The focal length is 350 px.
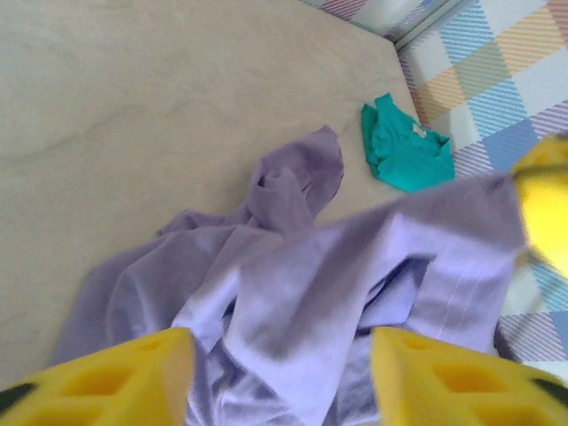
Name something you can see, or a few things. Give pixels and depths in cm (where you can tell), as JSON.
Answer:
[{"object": "wall", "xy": [479, 98], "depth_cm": 70.4}, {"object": "shirt", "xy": [293, 284]}]

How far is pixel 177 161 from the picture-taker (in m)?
0.37

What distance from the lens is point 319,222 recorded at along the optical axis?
467mm

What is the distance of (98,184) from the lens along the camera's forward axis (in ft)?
1.04

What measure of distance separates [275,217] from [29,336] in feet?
0.74

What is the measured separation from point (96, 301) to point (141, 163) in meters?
0.14

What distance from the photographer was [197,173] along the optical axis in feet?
1.25

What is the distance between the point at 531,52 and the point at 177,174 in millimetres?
677

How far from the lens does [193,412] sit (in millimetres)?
222

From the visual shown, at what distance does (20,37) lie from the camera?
316 millimetres

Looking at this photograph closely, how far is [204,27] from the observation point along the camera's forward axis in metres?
0.45

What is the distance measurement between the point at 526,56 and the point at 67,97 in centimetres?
75.0

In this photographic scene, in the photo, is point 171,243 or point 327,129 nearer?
point 171,243

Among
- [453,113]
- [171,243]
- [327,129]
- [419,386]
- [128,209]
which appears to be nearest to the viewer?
[419,386]

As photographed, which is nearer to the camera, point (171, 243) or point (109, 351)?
point (109, 351)

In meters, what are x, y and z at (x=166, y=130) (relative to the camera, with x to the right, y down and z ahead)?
(-0.121, -0.090, 0.374)

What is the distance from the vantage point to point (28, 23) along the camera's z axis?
0.32 meters

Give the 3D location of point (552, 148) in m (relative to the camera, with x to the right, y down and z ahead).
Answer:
(0.100, -0.024, 0.126)
